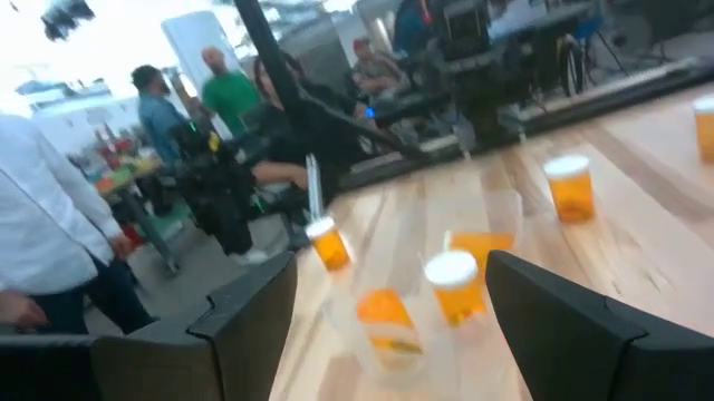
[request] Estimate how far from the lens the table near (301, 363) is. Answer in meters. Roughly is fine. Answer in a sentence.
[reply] The camera is separated from the table near (301, 363) by 0.4 meters.
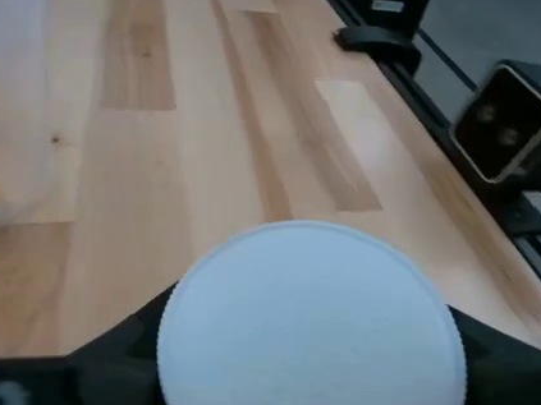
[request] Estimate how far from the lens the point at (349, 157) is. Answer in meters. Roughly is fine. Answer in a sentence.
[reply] The camera is separated from the point at (349, 157) by 0.2 meters.
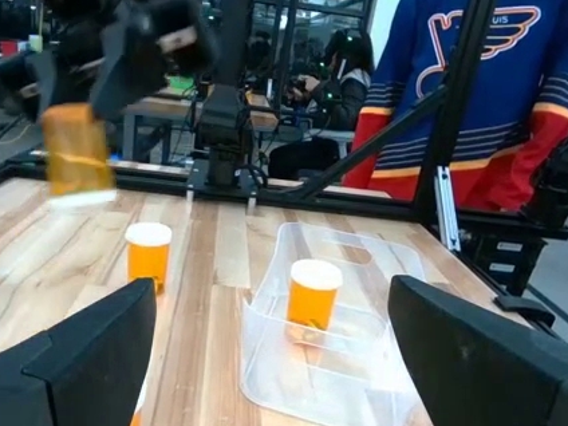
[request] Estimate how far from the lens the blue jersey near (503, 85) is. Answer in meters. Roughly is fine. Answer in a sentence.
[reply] The camera is separated from the blue jersey near (503, 85) by 0.9 meters.
